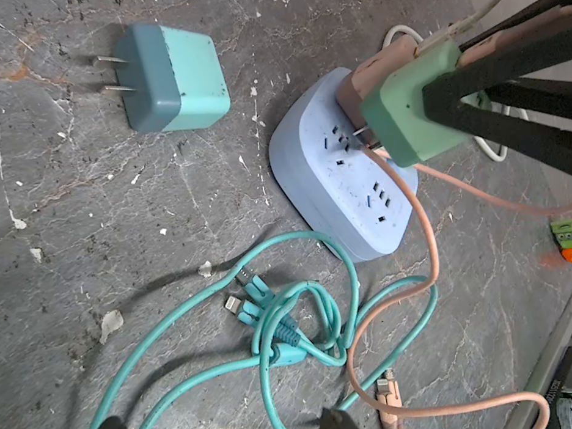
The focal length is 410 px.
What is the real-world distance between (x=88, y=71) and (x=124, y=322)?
0.108 meters

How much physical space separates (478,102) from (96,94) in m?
0.171

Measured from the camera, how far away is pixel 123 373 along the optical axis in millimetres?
140

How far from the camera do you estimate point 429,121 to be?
20.2cm

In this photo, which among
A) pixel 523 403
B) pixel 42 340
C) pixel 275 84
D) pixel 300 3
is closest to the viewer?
pixel 42 340

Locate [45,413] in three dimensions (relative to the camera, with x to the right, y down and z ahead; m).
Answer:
(-0.084, 0.065, 0.132)

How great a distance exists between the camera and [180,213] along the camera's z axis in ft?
0.632

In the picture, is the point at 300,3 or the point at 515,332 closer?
the point at 300,3

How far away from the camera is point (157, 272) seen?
17.6 cm

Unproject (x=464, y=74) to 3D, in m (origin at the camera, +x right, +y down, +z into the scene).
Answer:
(0.070, -0.053, 0.179)

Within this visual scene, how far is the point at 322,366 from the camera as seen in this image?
230mm

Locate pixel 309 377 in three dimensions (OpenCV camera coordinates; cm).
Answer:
(1.0, 8.1, 22.2)

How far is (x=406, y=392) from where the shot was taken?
0.276 m

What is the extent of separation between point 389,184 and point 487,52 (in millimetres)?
98

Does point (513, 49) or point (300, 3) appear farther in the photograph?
point (300, 3)

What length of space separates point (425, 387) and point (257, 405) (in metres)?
0.144

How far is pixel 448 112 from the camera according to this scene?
0.191 m

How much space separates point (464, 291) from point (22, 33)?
354 mm

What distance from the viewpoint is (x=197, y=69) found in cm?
18.9

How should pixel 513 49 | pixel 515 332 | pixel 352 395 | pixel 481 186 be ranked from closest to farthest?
1. pixel 513 49
2. pixel 352 395
3. pixel 515 332
4. pixel 481 186

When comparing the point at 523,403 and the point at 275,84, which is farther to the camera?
the point at 523,403

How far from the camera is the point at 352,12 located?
36.8 cm

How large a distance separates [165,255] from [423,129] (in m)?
0.132
